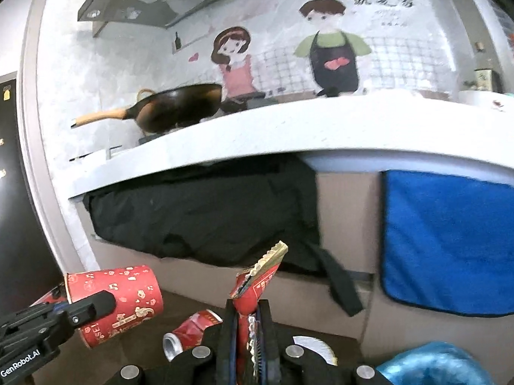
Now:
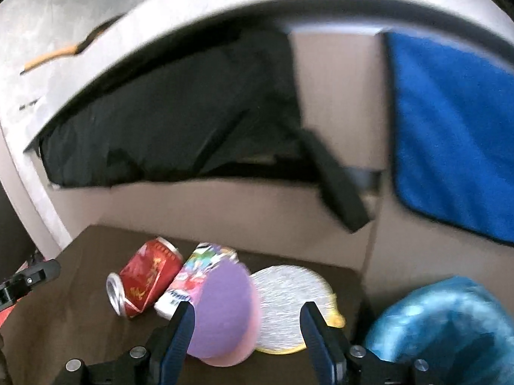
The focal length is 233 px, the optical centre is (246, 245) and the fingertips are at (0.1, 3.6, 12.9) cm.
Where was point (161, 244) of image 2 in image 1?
[210, 315]
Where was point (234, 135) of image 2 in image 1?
[270, 242]
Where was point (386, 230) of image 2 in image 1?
[376, 313]
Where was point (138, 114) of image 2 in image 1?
[197, 210]
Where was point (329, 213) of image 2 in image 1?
[335, 302]
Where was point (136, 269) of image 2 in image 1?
[189, 331]
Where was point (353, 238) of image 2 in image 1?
[352, 319]
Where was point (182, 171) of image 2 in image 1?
[229, 260]
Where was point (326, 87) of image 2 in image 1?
[338, 216]
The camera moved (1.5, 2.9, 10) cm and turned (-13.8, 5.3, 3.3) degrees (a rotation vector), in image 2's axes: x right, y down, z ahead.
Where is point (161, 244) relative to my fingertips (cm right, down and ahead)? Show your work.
Match in image 1: (210, 315)
Lens distortion: too large to triangulate
Depth: about 27.5 cm
Right of the camera: about -10.6 cm
Down from the camera: about -0.2 cm
From the fingertips = (right, down, depth) - fingertips = (-10.6, -0.2, 27.5) - (0.1, 3.6, 12.9) = (-10.7, -3.8, 14.6) cm
Would closing now pinch that exact spot? no
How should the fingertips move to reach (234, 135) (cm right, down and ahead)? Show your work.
Match in image 1: (270, 242)
Lens distortion: too large to triangulate
Depth: about 20.9 cm
Right of the camera: about -1.2 cm
Down from the camera: about -10.8 cm
From the fingertips = (right, down, depth) - fingertips = (-1.2, -10.8, 20.9) - (0.1, 3.6, 12.9) = (-1.3, -14.4, 8.0) cm
Would closing now pinch that exact spot? no
